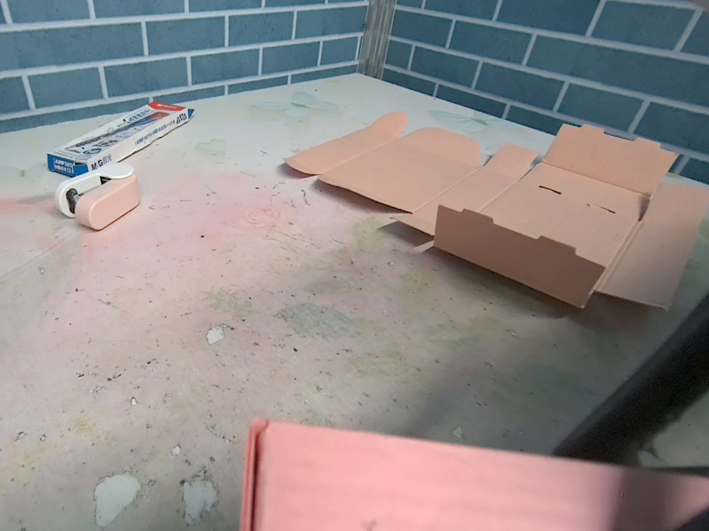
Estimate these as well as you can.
- Looking from the camera, how much further away is point (618, 28) than point (643, 484) (centimeters)? Format: JSON
- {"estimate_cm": 55.4}
- How far off is point (554, 171) from whoever took this picture (centimeters)? Format: JSON
- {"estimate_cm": 51.2}
- In terms of distance to the camera, which is greater: the flat peach box blank at (536, 218) or point (324, 366)? Format: JSON
- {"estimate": "flat peach box blank at (536, 218)"}
- Depth of point (155, 98) minus depth of point (10, 417) (centimeters)? Format: JSON
- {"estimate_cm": 40.8}
- Looking at this photo, what's the depth of point (429, 459) (centimeters)? Format: JSON
- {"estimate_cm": 7.7}
- Distance from point (554, 171) to the flat peach box blank at (536, 218) (centimeters)? Format: JSON
- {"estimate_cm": 11.0}
